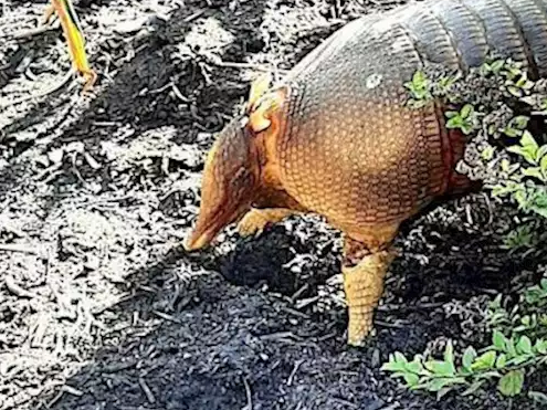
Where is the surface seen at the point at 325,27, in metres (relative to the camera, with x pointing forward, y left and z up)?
(2.65, -0.10, 0.35)

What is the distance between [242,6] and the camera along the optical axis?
273cm

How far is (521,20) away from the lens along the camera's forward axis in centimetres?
190

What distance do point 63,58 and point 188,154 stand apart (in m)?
0.42

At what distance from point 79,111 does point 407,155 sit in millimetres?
879

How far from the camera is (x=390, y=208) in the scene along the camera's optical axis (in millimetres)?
1836

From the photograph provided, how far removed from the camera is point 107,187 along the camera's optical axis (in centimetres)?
232

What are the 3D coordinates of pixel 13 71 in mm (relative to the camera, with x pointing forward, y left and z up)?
(2611, 497, 257)

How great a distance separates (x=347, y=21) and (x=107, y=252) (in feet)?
2.49

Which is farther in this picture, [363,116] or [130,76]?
[130,76]

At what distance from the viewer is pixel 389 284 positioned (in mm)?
2031

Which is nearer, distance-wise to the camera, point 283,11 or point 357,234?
point 357,234

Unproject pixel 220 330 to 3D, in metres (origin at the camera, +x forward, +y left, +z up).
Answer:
(1.97, 0.08, -0.18)

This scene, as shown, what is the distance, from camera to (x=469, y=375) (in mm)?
1636

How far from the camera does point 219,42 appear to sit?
2.62 metres

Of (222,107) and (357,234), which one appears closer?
(357,234)

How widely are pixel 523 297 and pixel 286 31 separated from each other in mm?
1032

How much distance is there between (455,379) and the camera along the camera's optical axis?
1584 mm

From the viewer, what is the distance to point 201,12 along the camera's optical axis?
2.71 m

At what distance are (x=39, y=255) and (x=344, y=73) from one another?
2.09ft

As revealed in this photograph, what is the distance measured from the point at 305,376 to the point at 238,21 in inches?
39.6
